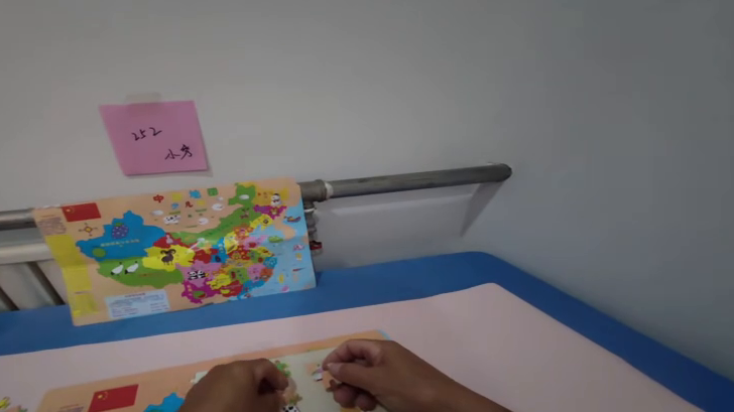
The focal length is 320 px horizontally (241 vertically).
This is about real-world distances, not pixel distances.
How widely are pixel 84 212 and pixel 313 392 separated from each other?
18.39 inches

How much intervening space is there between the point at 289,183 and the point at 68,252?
39.5cm

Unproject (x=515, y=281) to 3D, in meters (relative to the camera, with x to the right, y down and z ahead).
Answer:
(0.233, 0.171, 0.611)

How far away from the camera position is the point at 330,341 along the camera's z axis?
1.415ft

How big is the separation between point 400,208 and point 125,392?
2.071 ft

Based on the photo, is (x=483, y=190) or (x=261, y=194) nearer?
(x=261, y=194)

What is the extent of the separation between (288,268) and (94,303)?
0.348m

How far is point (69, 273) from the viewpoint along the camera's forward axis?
0.400m

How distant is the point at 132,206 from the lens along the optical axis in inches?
16.70

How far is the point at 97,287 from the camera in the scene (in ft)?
1.370

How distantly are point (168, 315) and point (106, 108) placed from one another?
458 mm

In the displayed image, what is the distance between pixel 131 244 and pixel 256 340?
28.8 centimetres

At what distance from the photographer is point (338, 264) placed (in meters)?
0.726

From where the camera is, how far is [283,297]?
539 mm

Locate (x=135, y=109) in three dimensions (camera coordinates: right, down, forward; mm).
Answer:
(-348, -203, 431)

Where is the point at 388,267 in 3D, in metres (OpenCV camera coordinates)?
(0.039, 0.159, 0.648)

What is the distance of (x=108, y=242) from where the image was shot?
416mm

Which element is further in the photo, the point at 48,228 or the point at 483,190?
the point at 483,190

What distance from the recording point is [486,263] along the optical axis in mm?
657

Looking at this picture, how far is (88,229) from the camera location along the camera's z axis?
401mm
